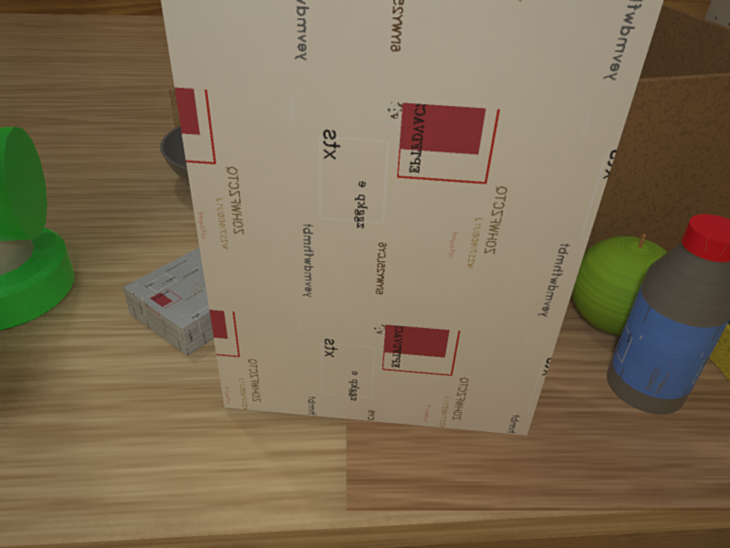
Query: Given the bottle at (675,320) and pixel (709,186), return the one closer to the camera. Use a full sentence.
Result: Comparing the bottle at (675,320) and pixel (709,186), the smaller distance from the camera belongs to the bottle at (675,320).
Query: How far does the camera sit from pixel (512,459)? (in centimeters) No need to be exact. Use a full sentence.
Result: From the viewpoint of this photo, pixel (512,459) is 36cm away.
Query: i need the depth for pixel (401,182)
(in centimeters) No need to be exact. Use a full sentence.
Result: Along the camera's viewing axis, pixel (401,182) is 28cm out.
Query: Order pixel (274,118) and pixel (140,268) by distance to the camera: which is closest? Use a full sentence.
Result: Between pixel (274,118) and pixel (140,268), the lens is nearest to pixel (274,118).
